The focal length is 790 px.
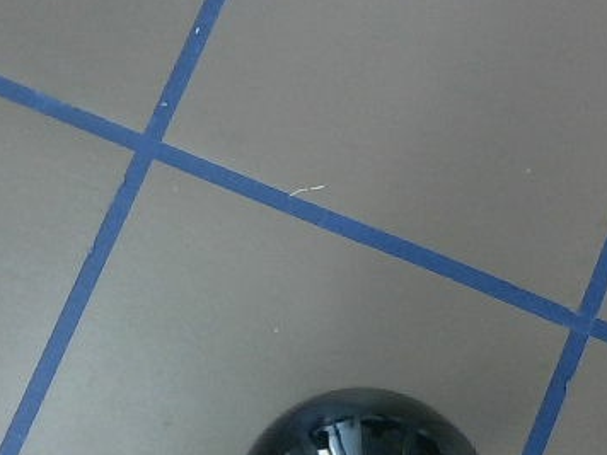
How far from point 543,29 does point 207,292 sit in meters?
0.22

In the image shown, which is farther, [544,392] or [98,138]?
[98,138]

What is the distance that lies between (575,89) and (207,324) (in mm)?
226

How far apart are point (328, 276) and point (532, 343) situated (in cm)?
10.9

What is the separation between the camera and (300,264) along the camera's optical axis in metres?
0.40

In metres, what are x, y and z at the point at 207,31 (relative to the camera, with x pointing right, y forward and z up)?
(-0.050, 0.421, 0.102)

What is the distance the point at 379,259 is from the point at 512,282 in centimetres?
6.9

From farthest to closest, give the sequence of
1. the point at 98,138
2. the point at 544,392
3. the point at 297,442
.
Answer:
the point at 98,138 > the point at 544,392 > the point at 297,442

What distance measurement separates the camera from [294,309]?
0.40 m

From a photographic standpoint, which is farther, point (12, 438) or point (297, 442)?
point (12, 438)

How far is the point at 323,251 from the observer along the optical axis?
402mm

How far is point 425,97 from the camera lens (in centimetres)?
41.3

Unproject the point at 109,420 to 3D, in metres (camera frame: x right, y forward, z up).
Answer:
(-0.097, 0.392, -0.096)

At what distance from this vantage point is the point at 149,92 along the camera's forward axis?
41.7 centimetres

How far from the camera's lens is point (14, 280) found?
0.40m

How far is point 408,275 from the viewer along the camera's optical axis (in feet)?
1.31

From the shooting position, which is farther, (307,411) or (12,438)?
(12,438)

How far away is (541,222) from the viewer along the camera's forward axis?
0.40m

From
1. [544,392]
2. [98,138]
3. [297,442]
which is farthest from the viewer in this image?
[98,138]

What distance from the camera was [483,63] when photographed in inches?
16.36

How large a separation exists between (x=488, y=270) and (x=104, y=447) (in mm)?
213

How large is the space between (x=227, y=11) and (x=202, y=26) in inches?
0.62

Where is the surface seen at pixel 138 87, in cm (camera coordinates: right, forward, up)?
(-8.5, 41.8, 7.2)
